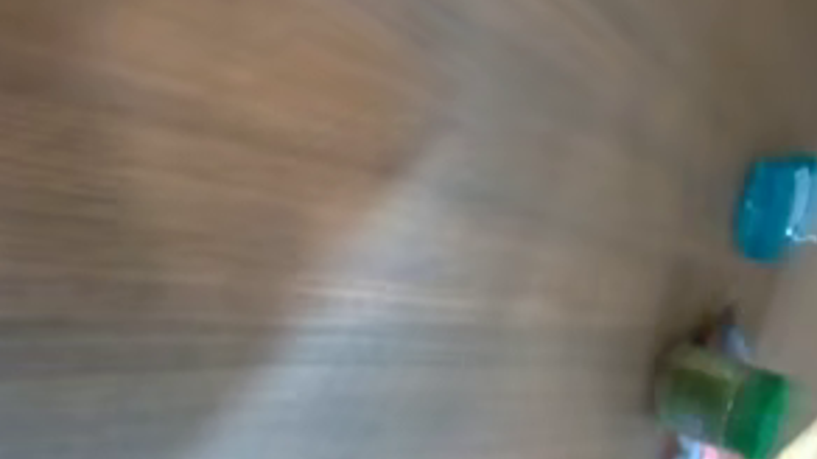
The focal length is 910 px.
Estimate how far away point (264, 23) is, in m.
0.251
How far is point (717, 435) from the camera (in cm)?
59.6
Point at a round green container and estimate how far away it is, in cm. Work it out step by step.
Position in the image: (720, 398)
Opposite edges: (707, 440), (736, 361)
Size in pixels = sqrt((736 - 707)**2 + (440 - 361)**2) = 84 px
Physical size ~ 5.5 cm
Distance = focal length * physical size / size in pixels = 910 * 5.5 / 84 = 59.6 cm
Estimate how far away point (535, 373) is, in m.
0.455
